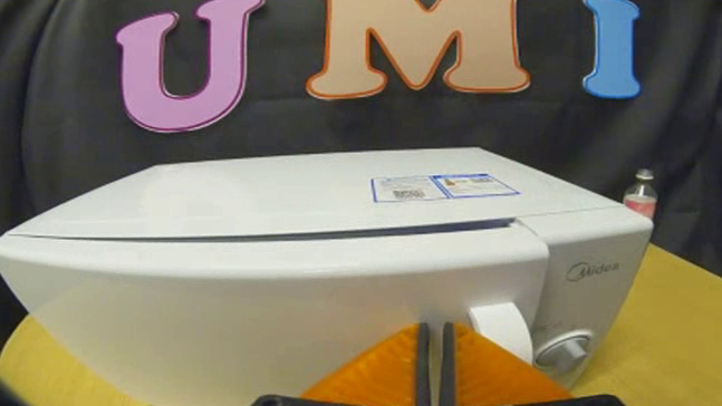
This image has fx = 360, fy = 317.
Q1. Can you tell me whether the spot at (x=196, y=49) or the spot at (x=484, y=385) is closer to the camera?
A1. spot at (x=484, y=385)

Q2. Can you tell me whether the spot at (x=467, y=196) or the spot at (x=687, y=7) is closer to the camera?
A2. spot at (x=467, y=196)

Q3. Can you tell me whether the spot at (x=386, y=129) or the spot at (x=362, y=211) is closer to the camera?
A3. spot at (x=362, y=211)

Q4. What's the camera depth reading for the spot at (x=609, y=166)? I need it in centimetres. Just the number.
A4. 57.1

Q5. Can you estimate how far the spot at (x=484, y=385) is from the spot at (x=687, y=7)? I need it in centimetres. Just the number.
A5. 88.8

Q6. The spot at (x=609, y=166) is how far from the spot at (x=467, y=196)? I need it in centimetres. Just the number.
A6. 57.1

